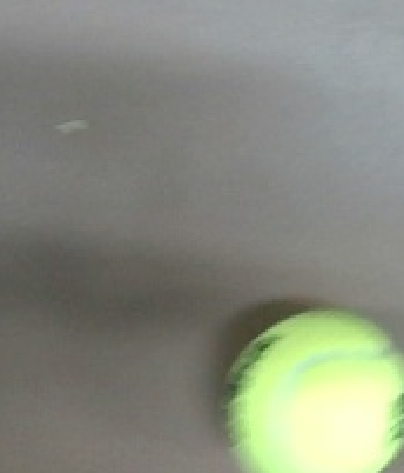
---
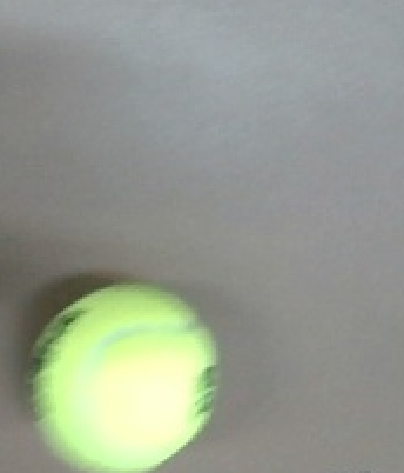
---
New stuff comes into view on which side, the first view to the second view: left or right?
Right.
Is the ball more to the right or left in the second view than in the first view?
Left.
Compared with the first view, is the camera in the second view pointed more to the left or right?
Right.
